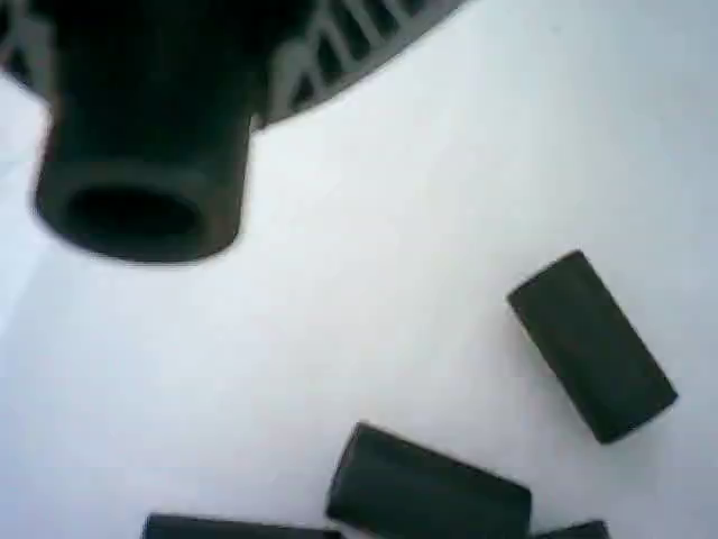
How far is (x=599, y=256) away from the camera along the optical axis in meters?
0.252

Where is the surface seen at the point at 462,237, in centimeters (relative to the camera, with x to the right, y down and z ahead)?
(5.4, -1.2, 24.7)

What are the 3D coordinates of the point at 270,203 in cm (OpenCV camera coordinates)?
(-3.8, -2.7, 24.0)

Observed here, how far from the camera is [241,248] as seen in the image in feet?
0.801

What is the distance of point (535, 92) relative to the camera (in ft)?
0.762

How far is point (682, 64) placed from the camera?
22.9 centimetres

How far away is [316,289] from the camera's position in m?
0.250

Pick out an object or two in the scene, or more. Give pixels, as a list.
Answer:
- short black cylindrical sleeve (140, 167)

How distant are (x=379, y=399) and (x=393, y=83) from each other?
0.156m

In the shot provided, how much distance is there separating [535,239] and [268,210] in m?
0.130

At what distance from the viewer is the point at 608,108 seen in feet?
0.770

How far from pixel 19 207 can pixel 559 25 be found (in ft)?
0.845

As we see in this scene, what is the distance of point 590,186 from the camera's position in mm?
243

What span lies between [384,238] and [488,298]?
61 mm

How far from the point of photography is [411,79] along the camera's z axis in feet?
0.754
